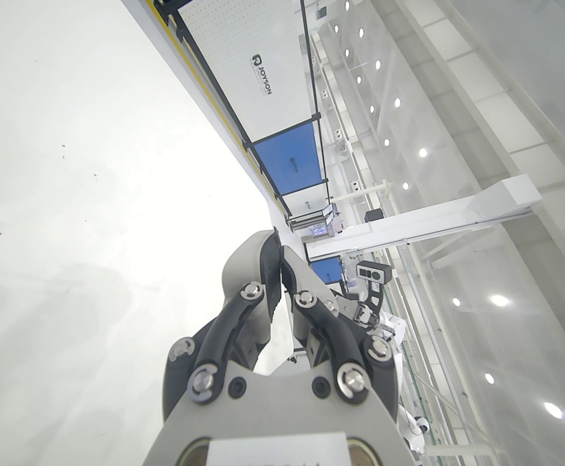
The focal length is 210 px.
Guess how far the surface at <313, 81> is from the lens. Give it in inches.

80 in

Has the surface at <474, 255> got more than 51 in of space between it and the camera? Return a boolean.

True

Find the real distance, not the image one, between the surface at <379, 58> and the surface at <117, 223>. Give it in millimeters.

5809 mm

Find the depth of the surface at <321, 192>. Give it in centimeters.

346 cm

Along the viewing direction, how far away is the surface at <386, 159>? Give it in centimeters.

450 cm

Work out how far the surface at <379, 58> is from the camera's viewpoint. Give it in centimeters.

399 cm

